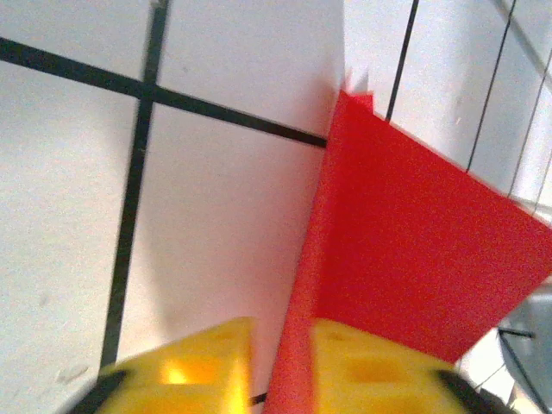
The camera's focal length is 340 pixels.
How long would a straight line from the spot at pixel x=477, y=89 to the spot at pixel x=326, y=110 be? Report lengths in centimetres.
12.7 centimetres

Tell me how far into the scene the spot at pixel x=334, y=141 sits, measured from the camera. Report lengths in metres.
0.121 metres

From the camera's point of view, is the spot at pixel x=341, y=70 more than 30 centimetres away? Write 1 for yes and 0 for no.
0

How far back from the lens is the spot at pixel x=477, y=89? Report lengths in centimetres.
19.3 centimetres

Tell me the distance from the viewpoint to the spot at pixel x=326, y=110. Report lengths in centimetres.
11.9 centimetres

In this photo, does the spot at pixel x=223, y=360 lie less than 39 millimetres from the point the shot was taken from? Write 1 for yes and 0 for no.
0

